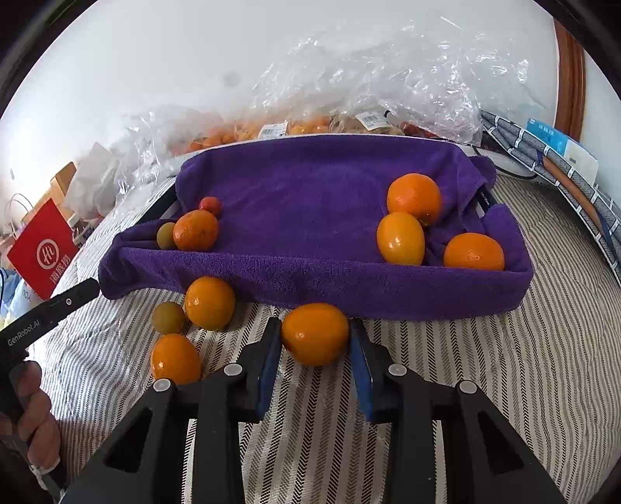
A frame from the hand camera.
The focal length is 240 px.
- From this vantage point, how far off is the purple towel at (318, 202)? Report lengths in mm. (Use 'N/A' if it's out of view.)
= 217
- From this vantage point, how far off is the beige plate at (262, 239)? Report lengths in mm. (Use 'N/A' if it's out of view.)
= N/A
